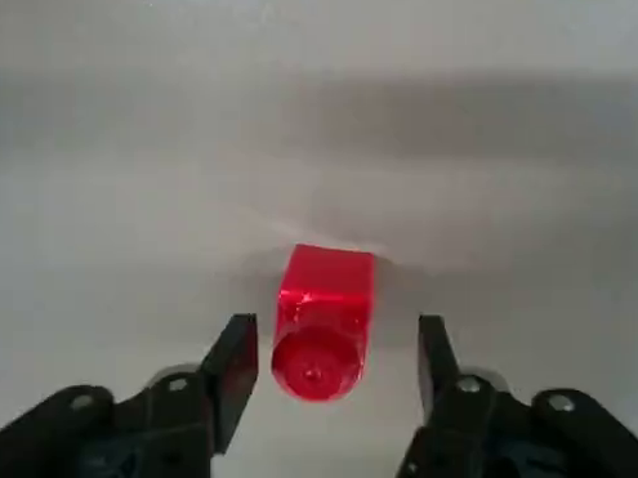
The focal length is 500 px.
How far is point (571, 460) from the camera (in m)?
0.089
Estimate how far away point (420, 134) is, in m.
0.183
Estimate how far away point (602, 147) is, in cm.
18.3
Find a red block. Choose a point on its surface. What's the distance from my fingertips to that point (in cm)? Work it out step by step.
Where the fingertips would meet: pixel (339, 338), depth ≈ 15.6 cm
Red block: pixel (328, 290), depth ≈ 16.3 cm
Ahead = object depth - fingertip depth = 16.3 - 15.6 = 0.7 cm
Right of the fingertips ≈ -0.4 cm
Down from the fingertips ≈ -1.3 cm
Straight-line distance = √(ahead² + right² + down²) = √(0.7² + (-0.4)² + (-1.3)²) = 1.5 cm
